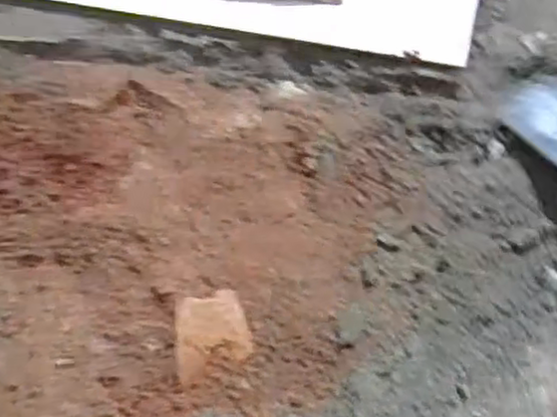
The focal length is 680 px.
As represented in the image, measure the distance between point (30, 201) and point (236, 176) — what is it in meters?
0.191

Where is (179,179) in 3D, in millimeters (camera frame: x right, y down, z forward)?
(-88, -30, 672)

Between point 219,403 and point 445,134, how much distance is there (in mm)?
307

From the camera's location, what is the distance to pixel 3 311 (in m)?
0.667

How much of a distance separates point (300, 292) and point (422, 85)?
22.8cm

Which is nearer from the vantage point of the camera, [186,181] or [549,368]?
[549,368]

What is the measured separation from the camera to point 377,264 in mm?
617

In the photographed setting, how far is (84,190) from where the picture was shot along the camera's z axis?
691mm

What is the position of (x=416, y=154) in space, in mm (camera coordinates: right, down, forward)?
(131, -51, 634)

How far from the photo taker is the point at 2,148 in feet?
2.363

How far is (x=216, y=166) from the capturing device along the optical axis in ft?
2.205

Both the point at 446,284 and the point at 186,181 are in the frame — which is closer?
the point at 446,284

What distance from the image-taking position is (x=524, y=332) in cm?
56.5

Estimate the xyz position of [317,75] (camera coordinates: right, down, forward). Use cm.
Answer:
(4.0, -13.3, 67.2)

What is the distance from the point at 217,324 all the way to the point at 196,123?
0.196m

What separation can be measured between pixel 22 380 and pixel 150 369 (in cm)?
10.4

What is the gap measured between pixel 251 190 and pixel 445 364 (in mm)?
239

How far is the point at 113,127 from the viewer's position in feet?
2.297

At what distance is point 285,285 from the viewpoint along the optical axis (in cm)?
62.6

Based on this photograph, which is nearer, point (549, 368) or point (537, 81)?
point (549, 368)

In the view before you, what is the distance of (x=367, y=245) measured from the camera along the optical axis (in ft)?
2.050
